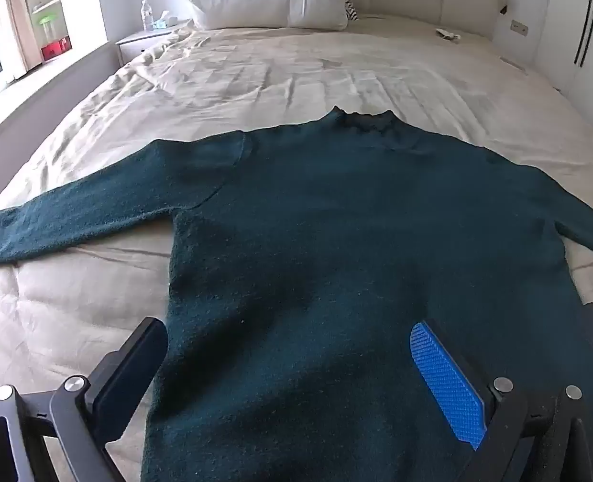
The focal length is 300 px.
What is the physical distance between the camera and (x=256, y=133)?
0.407 m

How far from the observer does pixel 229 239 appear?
11.30 inches

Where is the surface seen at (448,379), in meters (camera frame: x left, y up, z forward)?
(-0.048, -0.044, 0.077)

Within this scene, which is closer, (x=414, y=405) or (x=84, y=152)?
(x=414, y=405)

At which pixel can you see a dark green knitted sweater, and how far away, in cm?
(345, 224), 31.0 cm

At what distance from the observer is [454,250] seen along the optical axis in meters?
0.291

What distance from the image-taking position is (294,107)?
1.600ft

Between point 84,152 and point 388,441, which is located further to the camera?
point 84,152

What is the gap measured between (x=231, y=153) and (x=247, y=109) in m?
0.156

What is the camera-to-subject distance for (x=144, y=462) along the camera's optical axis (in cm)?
15.4

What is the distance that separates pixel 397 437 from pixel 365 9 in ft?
6.245

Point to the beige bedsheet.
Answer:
(298, 71)

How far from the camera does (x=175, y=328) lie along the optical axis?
0.744 feet

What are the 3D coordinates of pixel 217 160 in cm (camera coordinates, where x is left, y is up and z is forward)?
(10.0, 10.3, 36.0)

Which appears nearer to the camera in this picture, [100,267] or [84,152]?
[100,267]

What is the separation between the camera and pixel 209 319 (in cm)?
23.6

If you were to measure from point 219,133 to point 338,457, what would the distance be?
1.433 feet

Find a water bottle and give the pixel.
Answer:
(146, 15)

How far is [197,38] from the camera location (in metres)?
0.839

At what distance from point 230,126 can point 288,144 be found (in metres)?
0.116
